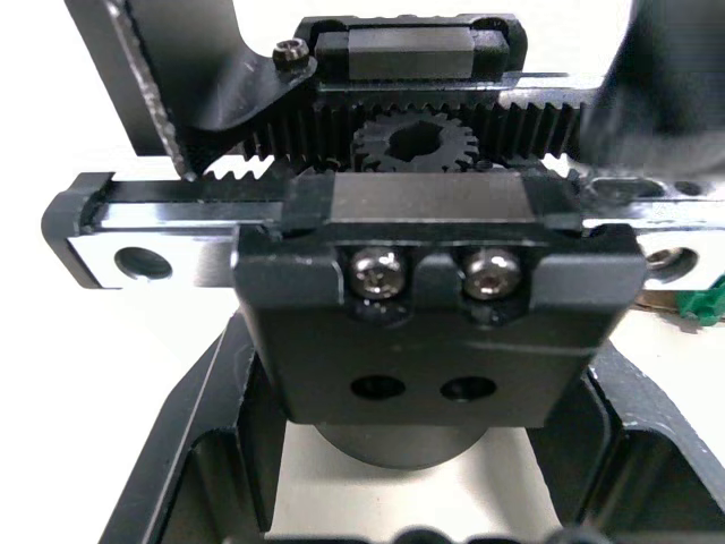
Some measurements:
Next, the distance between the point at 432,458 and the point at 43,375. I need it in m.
0.093 m

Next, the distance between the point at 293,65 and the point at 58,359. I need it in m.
0.094 m

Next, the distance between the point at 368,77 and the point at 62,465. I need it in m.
0.098 m

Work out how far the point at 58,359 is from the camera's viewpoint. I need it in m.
0.109 m

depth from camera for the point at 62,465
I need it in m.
0.092 m

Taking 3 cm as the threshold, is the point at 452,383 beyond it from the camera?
Yes

